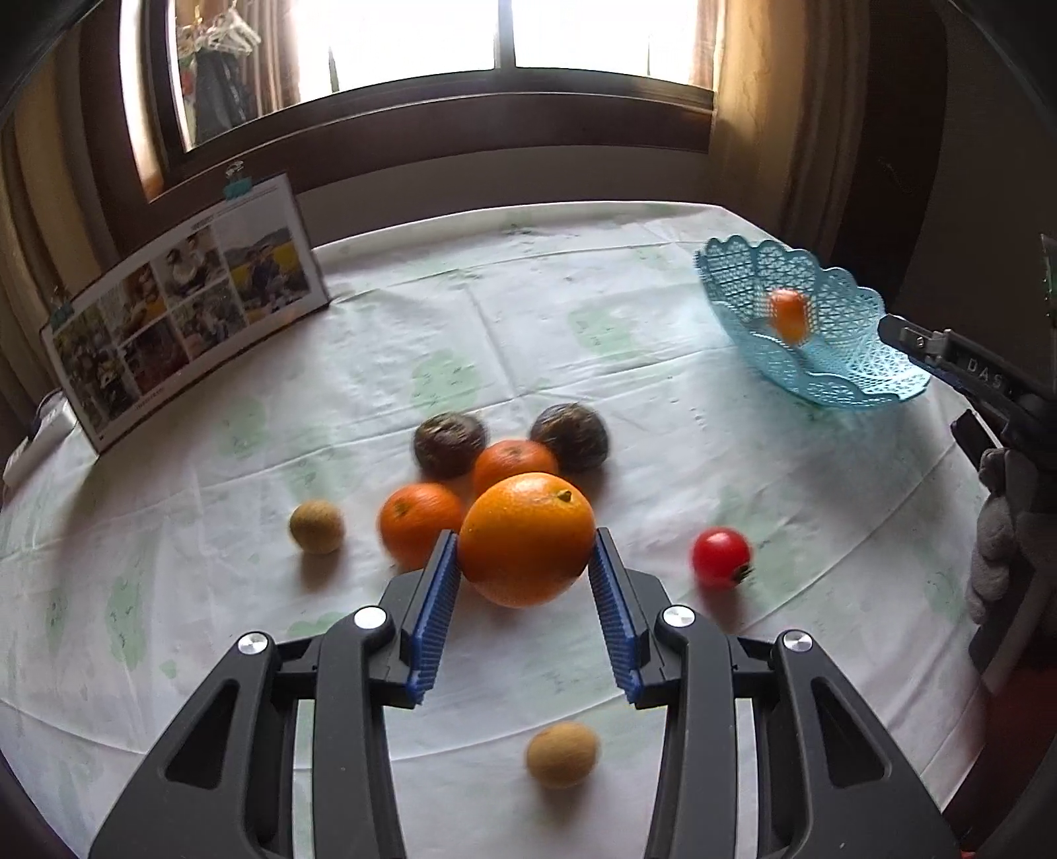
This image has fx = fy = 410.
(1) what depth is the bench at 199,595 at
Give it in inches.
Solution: 6.3 in.
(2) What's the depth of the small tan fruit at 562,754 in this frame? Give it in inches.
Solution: 4.2 in.
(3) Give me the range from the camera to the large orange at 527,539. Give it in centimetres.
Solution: 10.0 cm.
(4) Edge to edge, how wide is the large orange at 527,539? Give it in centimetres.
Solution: 3.9 cm.
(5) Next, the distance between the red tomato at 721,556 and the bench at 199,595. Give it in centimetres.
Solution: 26.7 cm.
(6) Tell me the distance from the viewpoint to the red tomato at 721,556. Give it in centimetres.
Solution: 15.3 cm.
